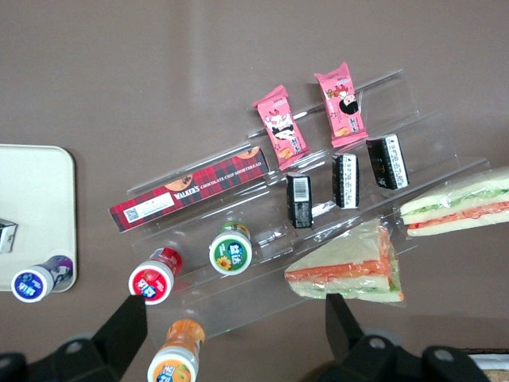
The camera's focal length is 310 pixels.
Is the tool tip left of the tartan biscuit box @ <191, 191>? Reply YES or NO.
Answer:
NO
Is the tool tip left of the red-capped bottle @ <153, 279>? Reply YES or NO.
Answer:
NO
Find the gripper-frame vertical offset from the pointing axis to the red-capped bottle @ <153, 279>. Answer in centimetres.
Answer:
9 down
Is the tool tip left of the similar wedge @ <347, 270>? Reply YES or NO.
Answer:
YES
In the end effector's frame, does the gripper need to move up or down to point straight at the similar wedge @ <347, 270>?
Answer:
down
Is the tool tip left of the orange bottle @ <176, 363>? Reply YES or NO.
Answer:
NO
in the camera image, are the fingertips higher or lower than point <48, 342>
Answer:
higher
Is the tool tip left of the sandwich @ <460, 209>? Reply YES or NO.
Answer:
YES
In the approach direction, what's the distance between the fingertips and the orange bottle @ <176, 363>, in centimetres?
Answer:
18
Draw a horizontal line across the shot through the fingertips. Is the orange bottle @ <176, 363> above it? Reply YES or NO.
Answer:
NO
